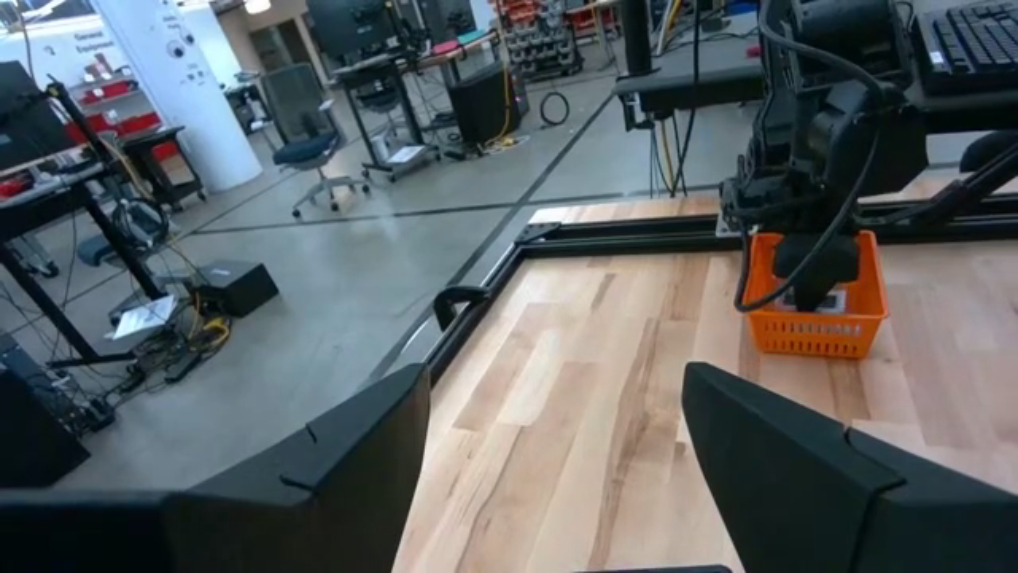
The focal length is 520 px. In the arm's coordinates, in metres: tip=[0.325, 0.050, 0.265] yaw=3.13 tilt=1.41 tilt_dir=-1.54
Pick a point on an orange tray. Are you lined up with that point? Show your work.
Orange tray: pixel (789, 333)
Where the gripper would land, going straight down: below the image
Offset right in the image ≈ 0.182 m
Offset up in the image ≈ 0.302 m
Image right, in the arm's axes = (cos(yaw), sin(yaw)) = (cos(3.13), sin(3.13)) = (-1.000, 0.012)
Image up, in the arm's axes = (-sin(yaw), cos(yaw)) = (-0.012, -1.000)
Move = offset right × image right + offset up × image up = 0.182 × (-1.000, 0.012) + 0.302 × (-0.012, -1.000) = (-0.186, -0.300) m
Goal = tip + move = (0.325, 0.050) + (-0.186, -0.300) = (0.139, -0.250) m
Distance to move = √((-0.186)² + (-0.300)²) = 0.353 m
Lined up (within 0.02 m)? 0.353 ≥ 0.02, so no
